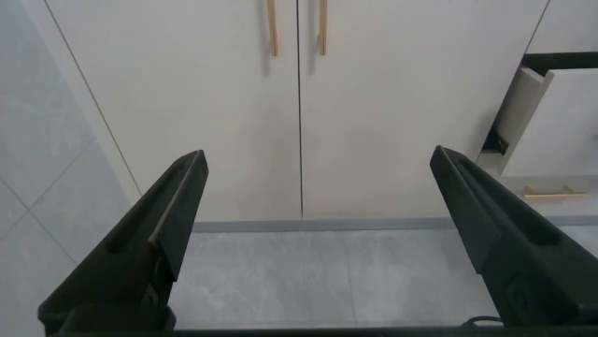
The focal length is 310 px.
<question>Which is nearer in depth, the cupboard doors located at x=299, y=95 or the point at x=320, y=21?
Options: the point at x=320, y=21 | the cupboard doors located at x=299, y=95</question>
<answer>the point at x=320, y=21</answer>
<question>Let me know the depth of the point at x=478, y=296.
Options: 19.9 centimetres | 10.2 centimetres | 39.0 centimetres | 76.4 centimetres</question>
<answer>76.4 centimetres</answer>
<question>what's the real distance the point at x=290, y=201 to the cupboard doors located at x=299, y=95
Options: 14.2 centimetres | 29.6 centimetres</question>
<answer>29.6 centimetres</answer>
<question>How far does the camera sit from the point at x=290, y=201?
Options: 78.8 centimetres | 150.0 centimetres | 285.4 centimetres | 41.4 centimetres</question>
<answer>78.8 centimetres</answer>
<question>What's the z-distance of the point at x=420, y=198 from the camera?
Options: 33.6 centimetres | 51.3 centimetres | 78.3 centimetres</question>
<answer>78.3 centimetres</answer>
